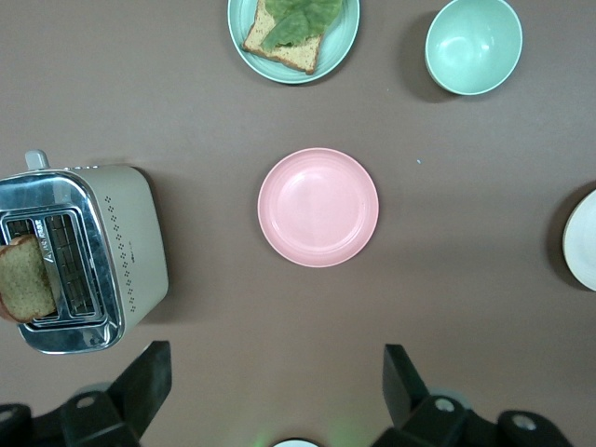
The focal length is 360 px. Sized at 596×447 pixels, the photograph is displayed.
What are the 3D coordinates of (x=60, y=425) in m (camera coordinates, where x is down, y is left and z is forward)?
(0.054, 0.066, 0.098)

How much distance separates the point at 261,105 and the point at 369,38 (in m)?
0.200

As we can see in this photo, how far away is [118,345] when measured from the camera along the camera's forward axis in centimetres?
68.7

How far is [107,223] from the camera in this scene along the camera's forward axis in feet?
1.563

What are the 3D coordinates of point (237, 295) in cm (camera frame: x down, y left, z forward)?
(12.4, 11.5, 65.8)

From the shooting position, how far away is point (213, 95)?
59.1 cm

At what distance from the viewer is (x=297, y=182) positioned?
24.04 inches

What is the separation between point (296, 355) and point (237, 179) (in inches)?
13.46

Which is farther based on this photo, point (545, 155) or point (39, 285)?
point (545, 155)

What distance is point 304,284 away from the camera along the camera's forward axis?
64.8cm

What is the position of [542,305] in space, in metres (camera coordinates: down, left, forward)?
(0.139, -0.428, 0.634)

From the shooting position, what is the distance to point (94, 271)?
1.559 ft

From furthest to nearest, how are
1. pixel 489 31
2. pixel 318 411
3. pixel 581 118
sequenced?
pixel 318 411, pixel 581 118, pixel 489 31

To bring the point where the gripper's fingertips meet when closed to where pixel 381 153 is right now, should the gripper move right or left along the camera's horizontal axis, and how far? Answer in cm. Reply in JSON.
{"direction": "right", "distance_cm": 14.4}

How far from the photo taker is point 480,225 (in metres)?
0.613

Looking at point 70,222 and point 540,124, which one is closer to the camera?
point 70,222

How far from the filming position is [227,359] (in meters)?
0.683

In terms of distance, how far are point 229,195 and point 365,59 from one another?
1.030 feet

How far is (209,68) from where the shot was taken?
583mm

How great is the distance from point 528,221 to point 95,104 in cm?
75.7

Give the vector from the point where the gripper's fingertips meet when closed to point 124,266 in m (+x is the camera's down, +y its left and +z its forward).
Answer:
(-0.007, 0.236, 0.337)

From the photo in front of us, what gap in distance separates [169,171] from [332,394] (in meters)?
0.508

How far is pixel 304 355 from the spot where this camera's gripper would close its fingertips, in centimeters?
54.0

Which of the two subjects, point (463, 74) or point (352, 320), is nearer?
point (463, 74)

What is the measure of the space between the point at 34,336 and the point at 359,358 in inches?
20.42

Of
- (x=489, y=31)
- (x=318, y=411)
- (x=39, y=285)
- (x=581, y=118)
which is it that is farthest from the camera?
(x=318, y=411)

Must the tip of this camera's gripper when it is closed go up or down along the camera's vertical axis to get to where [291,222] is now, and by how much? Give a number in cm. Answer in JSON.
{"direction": "up", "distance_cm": 7.2}
